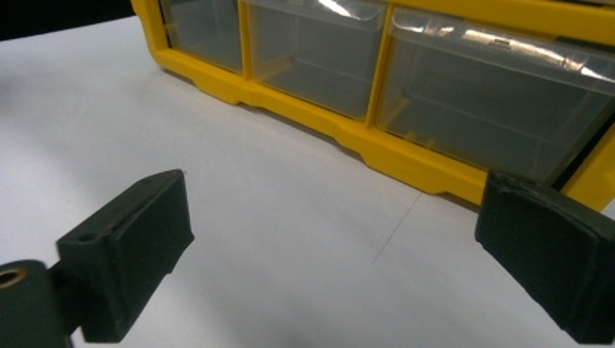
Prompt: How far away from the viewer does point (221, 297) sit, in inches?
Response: 6.0

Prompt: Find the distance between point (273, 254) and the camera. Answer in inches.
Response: 6.8

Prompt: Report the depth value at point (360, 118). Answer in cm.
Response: 22.9

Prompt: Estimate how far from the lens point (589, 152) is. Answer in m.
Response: 0.158

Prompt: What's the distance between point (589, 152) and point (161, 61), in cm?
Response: 35.8

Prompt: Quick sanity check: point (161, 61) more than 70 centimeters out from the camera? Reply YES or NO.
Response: NO

